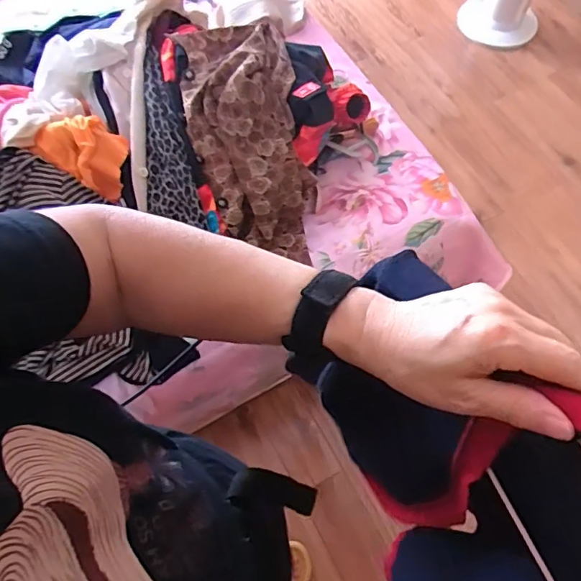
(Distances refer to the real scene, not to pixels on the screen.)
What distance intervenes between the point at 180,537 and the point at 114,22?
0.930 m

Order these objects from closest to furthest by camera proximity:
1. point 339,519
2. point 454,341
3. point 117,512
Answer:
point 454,341 < point 117,512 < point 339,519

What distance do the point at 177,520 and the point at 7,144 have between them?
0.713 metres

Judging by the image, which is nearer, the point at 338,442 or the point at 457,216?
the point at 457,216

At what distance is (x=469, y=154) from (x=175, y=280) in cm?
154.8

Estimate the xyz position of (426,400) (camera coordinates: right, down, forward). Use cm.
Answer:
(7.6, 6.1, 28.3)

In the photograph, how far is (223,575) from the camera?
1.159 ft

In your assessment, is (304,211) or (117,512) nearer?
(117,512)

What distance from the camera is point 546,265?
1470 mm

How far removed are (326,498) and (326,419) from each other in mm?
189

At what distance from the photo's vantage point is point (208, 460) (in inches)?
18.39

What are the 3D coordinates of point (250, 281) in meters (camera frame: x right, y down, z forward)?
(-0.025, -0.006, 0.315)

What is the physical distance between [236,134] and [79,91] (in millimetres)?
320

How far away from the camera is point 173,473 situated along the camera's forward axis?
382 millimetres

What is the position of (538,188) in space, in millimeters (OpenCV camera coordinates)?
(789, -323, 1605)

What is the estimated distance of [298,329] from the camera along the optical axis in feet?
1.019

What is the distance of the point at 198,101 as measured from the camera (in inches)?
33.82

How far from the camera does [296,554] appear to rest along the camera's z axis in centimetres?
115.9

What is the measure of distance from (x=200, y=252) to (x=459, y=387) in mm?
173

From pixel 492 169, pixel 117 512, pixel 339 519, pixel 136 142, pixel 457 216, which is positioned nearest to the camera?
pixel 117 512

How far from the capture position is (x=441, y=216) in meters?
0.974

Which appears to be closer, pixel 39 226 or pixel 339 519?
pixel 39 226

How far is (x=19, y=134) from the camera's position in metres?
0.816
